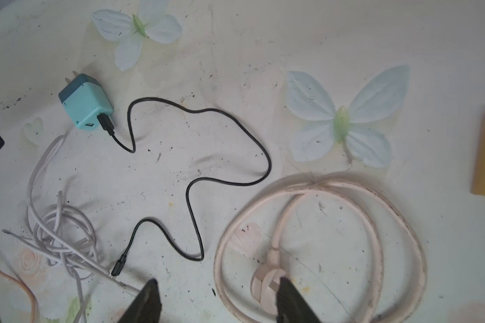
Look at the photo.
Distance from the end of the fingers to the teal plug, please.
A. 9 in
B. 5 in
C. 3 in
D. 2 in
A
